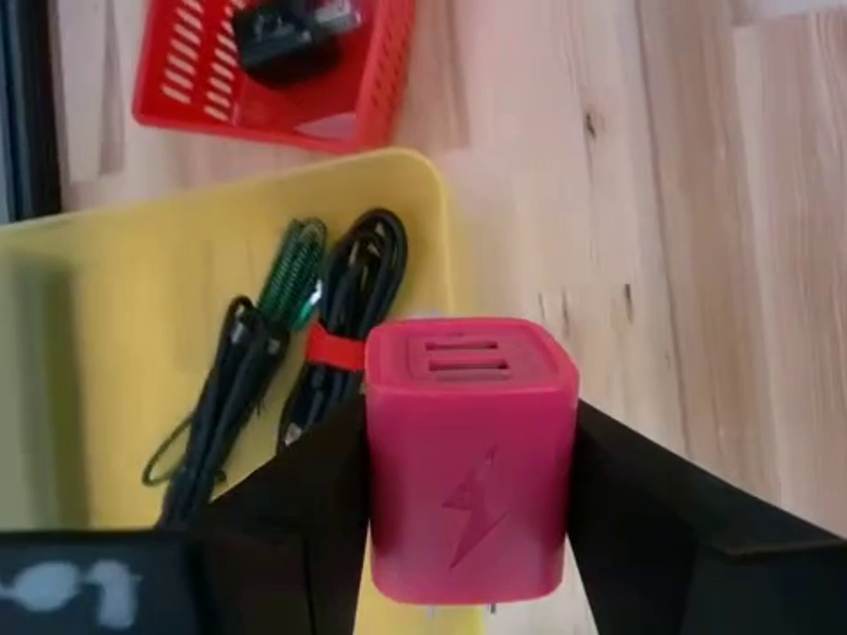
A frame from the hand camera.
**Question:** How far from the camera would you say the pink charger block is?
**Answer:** 8.5 cm

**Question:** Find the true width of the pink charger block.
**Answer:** 3.0 cm

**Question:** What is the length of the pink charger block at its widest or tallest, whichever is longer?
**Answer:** 4.7 cm

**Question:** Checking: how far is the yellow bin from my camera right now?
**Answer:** 33.0 cm

